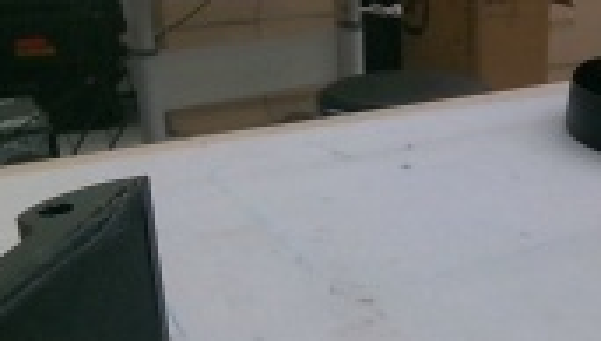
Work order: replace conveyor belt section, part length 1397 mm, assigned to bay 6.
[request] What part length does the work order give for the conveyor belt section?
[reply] The work order gives a part length of 1397 mm.
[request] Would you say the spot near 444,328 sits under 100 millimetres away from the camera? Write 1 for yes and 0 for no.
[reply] 0
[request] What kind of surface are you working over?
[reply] A white tabletop
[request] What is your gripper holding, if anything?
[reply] Nothing that can be seen
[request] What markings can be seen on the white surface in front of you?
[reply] Faint lines and small dark marks
